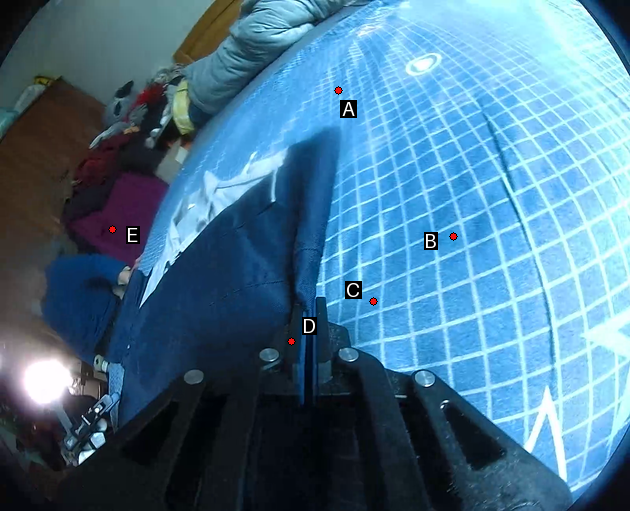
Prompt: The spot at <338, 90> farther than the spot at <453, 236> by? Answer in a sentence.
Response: The spot at <338, 90> is 13.7 cm farther back.

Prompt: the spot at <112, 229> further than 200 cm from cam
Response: no

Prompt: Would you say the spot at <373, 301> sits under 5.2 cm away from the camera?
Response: no

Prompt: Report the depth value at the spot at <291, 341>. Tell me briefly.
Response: 8.4 cm, roughly.

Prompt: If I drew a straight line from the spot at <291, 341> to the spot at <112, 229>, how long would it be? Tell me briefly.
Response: About 133.4 cm apart.

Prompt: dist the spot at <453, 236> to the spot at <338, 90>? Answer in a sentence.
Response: It's about 22.2 cm.

